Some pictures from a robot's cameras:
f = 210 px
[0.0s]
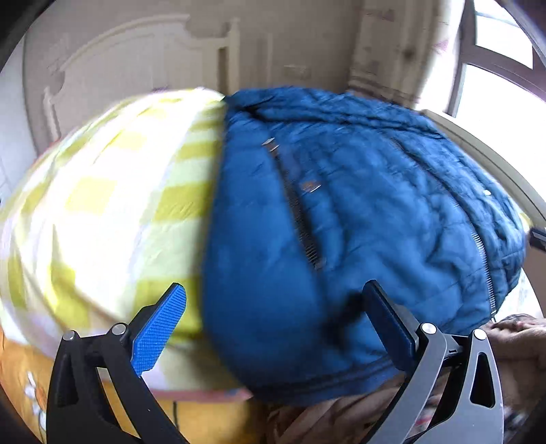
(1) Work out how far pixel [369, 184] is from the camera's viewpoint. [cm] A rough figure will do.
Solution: 18 centimetres from the camera.
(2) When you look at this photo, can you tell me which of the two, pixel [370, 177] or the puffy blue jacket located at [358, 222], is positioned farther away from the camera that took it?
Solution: Pixel [370, 177] is farther.
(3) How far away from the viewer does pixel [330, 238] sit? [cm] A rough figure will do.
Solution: That's 13 centimetres.
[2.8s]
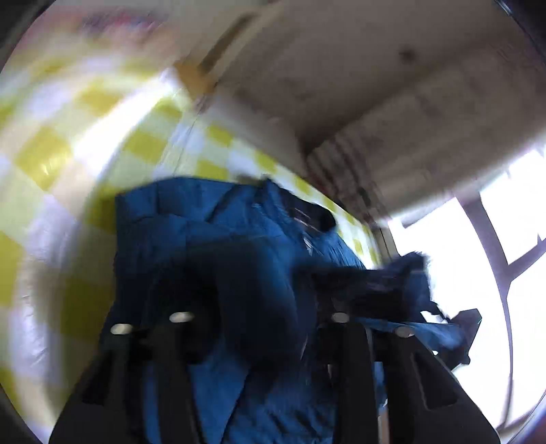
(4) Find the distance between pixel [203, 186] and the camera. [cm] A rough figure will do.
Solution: I'd say 26 centimetres.
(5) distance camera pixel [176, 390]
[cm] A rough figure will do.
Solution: Somewhere near 4 centimetres.
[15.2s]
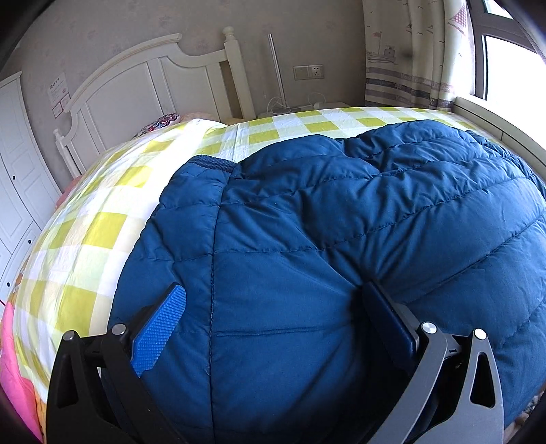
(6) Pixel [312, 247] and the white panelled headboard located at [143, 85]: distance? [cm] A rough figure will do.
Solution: About 133 centimetres apart.
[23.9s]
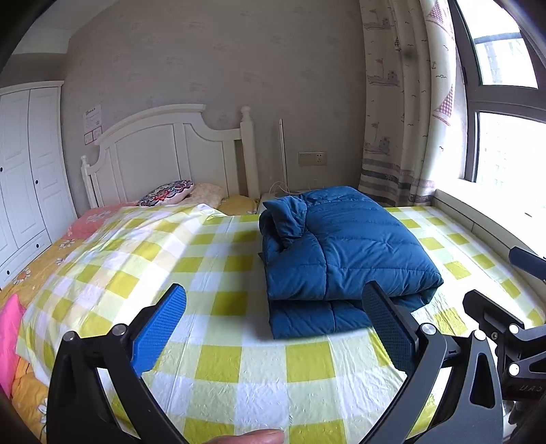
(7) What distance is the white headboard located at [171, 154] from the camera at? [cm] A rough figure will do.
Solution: Estimated at 121 centimetres.
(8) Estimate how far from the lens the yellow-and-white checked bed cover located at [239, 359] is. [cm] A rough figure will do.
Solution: It's roughly 23 centimetres from the lens.
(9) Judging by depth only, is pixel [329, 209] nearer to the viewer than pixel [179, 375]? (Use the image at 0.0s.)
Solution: No.
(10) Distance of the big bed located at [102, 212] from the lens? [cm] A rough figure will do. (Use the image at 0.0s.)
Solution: 15 centimetres from the camera.
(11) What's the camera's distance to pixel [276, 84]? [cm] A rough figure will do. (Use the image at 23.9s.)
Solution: It's 105 centimetres away.
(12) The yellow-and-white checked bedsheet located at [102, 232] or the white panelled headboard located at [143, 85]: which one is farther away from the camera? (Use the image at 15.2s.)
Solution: I'd go with the white panelled headboard.
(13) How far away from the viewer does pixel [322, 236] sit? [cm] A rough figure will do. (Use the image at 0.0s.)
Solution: It's 13 centimetres away.
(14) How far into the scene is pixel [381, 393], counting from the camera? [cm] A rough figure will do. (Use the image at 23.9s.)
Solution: 16 centimetres from the camera.
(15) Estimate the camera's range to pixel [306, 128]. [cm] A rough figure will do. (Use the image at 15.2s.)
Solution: Roughly 37 centimetres from the viewpoint.
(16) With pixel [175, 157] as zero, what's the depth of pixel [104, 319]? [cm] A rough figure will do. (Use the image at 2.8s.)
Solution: -14 centimetres, approximately.
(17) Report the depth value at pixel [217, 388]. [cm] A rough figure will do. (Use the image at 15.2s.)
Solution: Somewhere near 8 centimetres.
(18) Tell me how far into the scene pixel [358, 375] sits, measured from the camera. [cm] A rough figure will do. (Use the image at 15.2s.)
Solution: About 8 centimetres.
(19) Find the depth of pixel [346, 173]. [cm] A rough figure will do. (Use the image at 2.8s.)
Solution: I'd estimate 95 centimetres.
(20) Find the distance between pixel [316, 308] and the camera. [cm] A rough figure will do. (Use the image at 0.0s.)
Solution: It's 10 centimetres away.
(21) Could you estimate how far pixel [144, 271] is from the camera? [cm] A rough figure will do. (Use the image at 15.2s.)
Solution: Approximately 12 centimetres.
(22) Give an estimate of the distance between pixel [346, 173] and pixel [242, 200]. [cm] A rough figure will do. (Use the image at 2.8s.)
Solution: Roughly 79 centimetres.
